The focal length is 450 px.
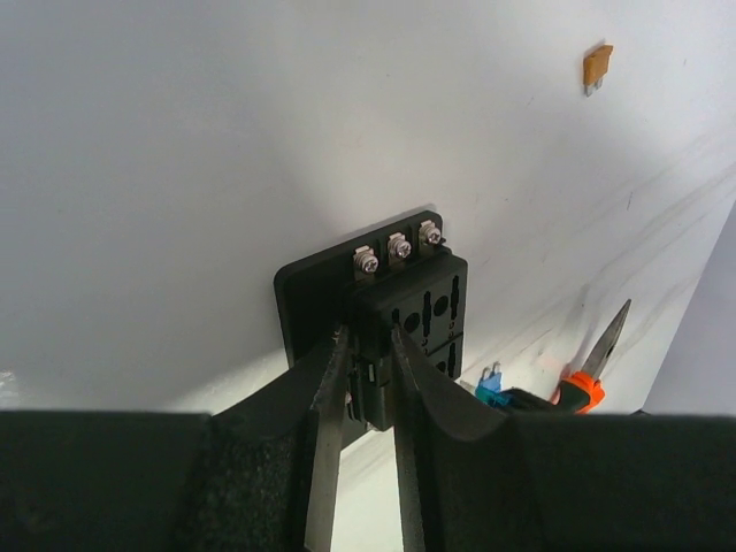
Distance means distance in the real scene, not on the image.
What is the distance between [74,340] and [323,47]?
0.096 metres

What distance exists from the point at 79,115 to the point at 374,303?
9.0cm

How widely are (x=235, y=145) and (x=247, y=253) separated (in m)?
0.030

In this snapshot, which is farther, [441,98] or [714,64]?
[714,64]

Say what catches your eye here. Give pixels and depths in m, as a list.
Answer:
- fuse box (423,301): 0.156 m
- blue fuse (492,385): 0.258 m

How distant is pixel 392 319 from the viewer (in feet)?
0.482

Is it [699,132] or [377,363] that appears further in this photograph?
[699,132]

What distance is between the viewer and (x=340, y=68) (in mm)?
125

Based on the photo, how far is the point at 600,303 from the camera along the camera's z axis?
0.342 m

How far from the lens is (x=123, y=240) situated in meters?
0.104

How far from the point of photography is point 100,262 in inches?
4.03

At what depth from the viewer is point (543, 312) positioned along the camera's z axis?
276mm

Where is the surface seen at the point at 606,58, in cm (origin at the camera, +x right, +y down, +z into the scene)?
(11.4, -10.5, 21.3)

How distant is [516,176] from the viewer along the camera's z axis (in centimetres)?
20.4

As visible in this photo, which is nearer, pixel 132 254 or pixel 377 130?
pixel 132 254

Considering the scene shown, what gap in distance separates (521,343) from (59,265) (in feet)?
0.784

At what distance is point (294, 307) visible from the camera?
0.138 m

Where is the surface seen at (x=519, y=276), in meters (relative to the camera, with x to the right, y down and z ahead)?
(0.081, -0.001, 0.239)
